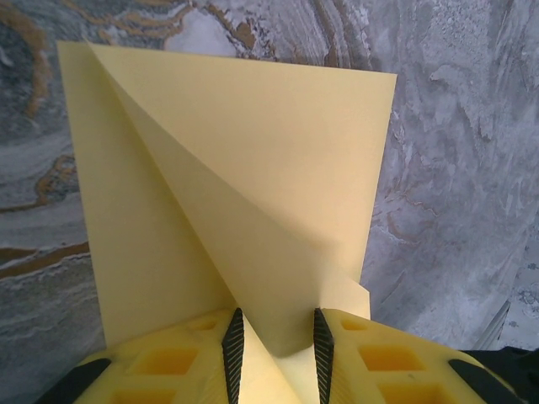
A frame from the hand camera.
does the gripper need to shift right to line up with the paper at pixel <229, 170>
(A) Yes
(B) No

(B) No

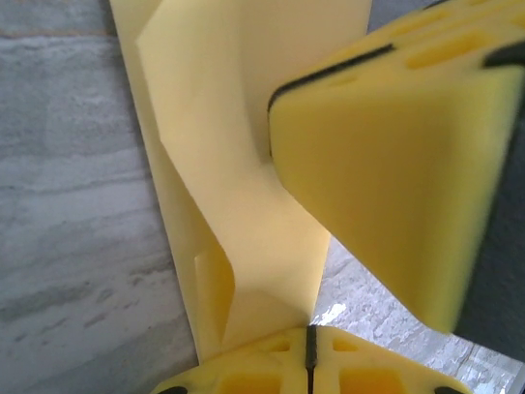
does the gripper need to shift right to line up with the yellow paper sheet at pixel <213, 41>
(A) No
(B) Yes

(A) No

